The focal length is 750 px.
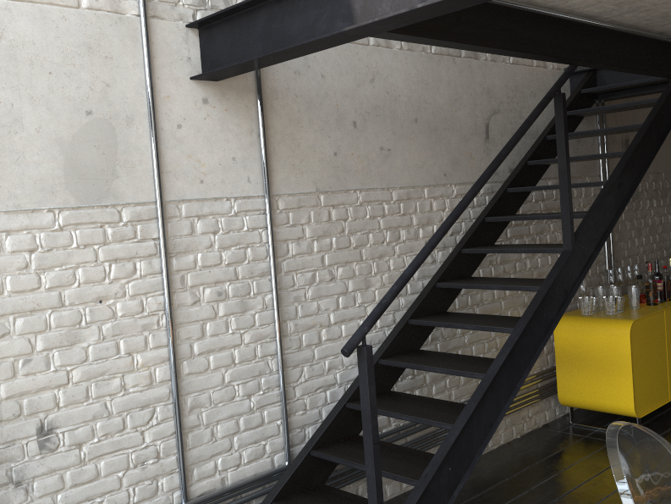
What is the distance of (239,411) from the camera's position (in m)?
3.50

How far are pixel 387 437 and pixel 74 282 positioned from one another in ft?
6.55

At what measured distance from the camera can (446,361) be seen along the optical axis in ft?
12.0

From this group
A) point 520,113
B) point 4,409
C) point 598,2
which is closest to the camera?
point 4,409

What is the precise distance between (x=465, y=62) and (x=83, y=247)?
2731 mm

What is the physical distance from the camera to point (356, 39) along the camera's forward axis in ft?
8.93

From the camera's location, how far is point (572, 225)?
3.74m

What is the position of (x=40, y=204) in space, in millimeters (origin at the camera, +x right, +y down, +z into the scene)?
(-1124, -181, 2879)

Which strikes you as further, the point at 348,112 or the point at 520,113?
the point at 520,113

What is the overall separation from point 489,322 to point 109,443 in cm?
183

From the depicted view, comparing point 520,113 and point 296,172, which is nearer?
point 296,172

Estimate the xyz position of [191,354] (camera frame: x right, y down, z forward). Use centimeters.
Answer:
(-63, 45, 334)

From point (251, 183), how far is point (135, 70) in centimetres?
74

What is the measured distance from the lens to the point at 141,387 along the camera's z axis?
3.18 m

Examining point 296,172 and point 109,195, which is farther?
point 296,172

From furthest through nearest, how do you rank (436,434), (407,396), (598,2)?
(436,434) → (407,396) → (598,2)

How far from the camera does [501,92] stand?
4917 millimetres

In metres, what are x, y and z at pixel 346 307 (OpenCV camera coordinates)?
(0.06, 0.29, 3.96)

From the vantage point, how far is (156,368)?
323 centimetres

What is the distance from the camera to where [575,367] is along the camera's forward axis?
503 cm

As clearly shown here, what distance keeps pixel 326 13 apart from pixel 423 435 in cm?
257

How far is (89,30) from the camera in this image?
3.00 m

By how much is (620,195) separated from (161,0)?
262 cm
